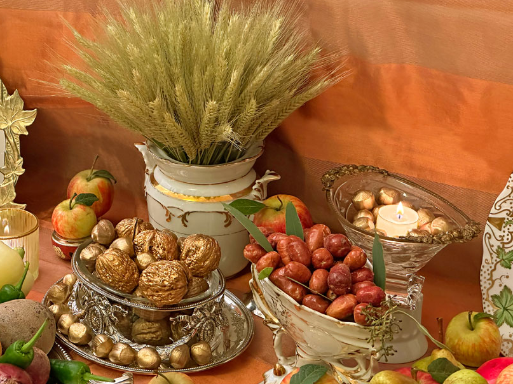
> the depth at the silver platter at pixel column 220, row 343 in centimeters?
95.4 cm
> What's the actual width across the white porcelain crock in centimeters?
14.9 cm
> Camera distance of the glass compote bowl in centimeters?
91.4 cm
